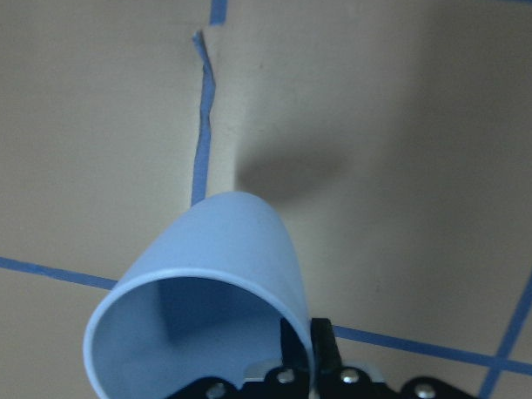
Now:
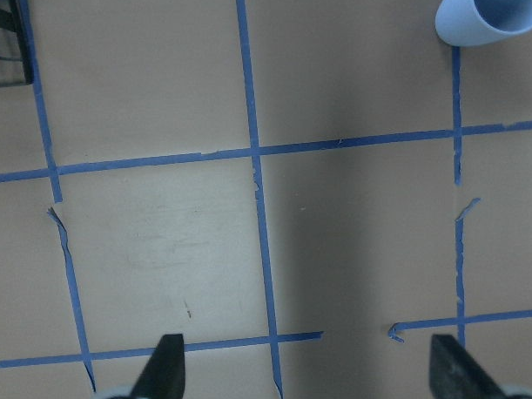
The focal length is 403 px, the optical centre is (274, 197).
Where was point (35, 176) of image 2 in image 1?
out of view
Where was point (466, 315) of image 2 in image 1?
out of view
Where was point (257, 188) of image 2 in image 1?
out of view
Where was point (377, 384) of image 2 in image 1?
out of view
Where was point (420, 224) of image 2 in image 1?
out of view
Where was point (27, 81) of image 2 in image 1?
out of view
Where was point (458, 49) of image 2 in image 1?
out of view
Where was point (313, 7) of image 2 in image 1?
out of view
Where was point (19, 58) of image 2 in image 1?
out of view
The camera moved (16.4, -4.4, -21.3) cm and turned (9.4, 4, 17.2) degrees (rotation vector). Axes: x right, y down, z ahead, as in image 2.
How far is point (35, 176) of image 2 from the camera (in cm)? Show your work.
In image 1: out of view, so can't triangulate
Depth by eye ~ 47.9 cm
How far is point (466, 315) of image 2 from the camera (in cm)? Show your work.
In image 1: out of view, so can't triangulate
Depth by eye ~ 51.7 cm
